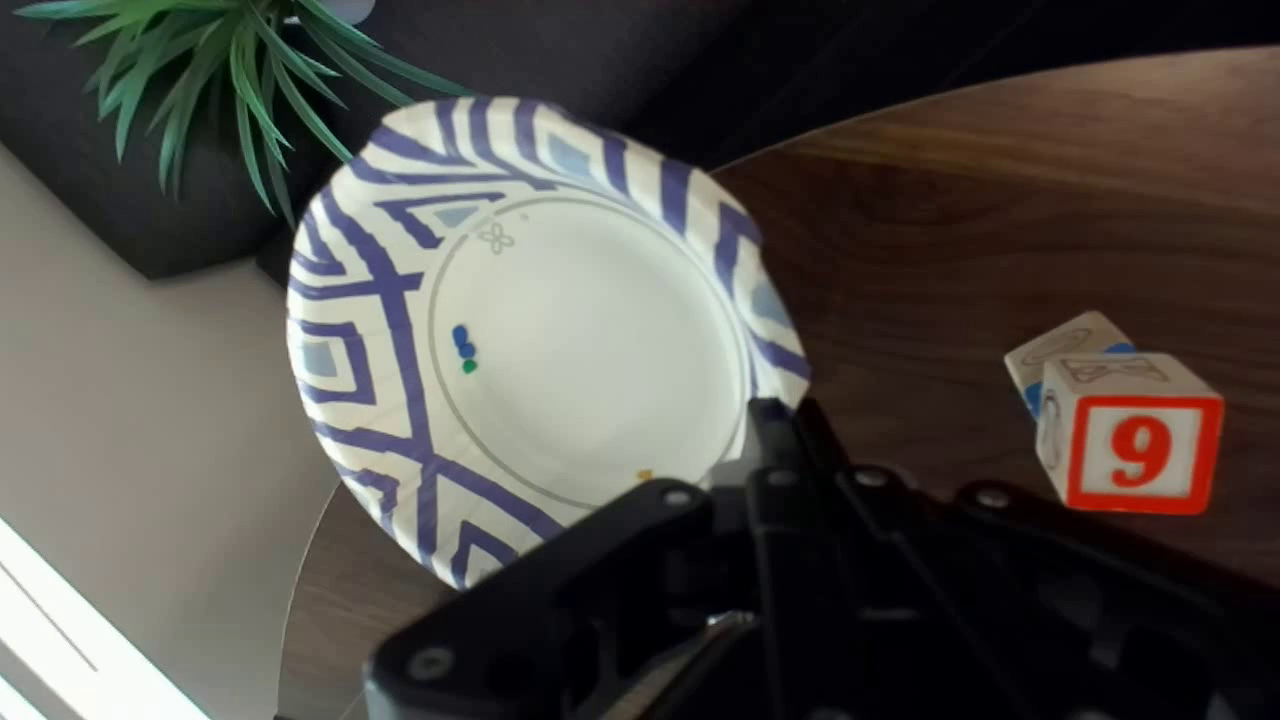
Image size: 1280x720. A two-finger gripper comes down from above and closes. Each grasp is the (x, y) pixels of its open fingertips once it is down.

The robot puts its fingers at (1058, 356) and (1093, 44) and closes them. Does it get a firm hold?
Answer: No

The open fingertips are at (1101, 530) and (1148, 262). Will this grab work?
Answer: Yes

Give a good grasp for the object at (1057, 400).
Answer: [[1088, 531], [1100, 262]]

